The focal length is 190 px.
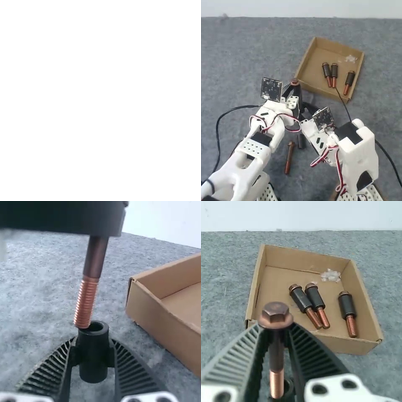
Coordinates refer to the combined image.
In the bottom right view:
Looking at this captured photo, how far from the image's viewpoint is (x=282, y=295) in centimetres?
28.0

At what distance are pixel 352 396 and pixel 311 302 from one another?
202 millimetres

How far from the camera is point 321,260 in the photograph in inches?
12.50

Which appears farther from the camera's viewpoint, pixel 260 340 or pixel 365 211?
pixel 365 211

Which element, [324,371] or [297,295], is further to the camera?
[297,295]

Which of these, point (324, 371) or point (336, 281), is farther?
point (336, 281)

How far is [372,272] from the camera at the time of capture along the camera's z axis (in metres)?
0.379

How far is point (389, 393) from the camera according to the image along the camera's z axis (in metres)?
0.217

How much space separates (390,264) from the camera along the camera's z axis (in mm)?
411

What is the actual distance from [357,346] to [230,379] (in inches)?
6.82

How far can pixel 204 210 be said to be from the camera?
1.098 feet

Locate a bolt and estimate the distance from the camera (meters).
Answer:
(277, 315), 0.107 meters

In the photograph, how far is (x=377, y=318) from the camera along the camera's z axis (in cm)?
29.3

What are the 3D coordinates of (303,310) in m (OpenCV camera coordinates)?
(0.003, 0.012, 0.257)

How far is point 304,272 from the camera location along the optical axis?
0.329 metres

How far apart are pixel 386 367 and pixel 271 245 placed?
0.234m

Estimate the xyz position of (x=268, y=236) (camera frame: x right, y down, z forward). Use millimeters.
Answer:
(-69, -135, 393)

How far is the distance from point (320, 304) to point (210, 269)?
6.99 inches
